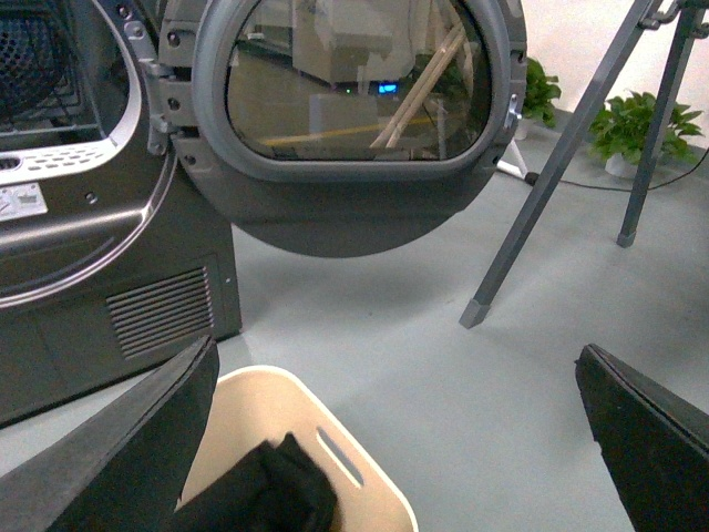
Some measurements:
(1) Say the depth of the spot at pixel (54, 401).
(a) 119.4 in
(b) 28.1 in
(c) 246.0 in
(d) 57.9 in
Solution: b
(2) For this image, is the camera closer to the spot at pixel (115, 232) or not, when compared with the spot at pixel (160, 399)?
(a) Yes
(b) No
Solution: b
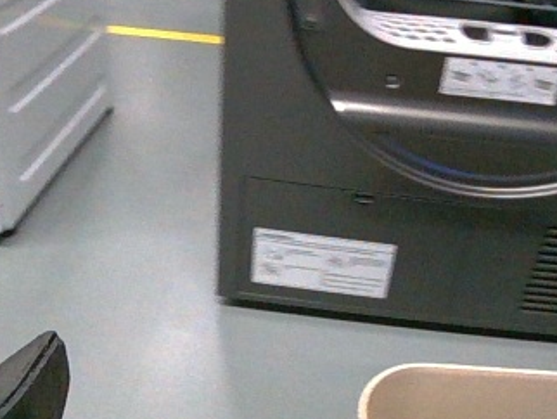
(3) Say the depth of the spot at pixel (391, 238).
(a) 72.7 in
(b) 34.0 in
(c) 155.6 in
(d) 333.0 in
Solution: b
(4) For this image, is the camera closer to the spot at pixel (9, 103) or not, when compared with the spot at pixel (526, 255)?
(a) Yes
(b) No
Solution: b
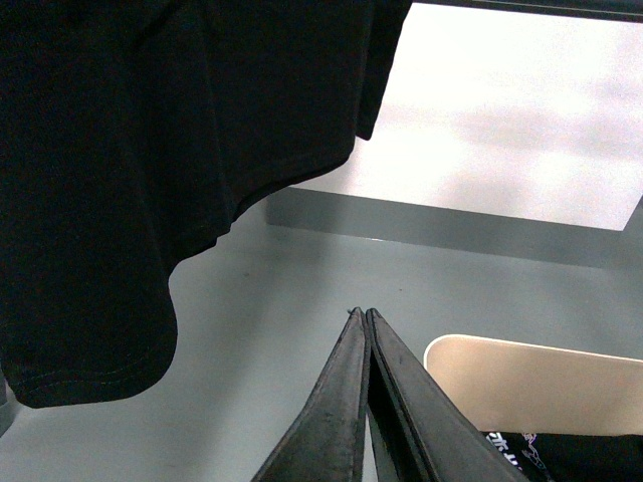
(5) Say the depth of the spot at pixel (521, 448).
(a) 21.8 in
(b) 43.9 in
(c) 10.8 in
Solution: a
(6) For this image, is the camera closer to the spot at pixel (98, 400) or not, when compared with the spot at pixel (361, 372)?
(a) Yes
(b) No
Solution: b
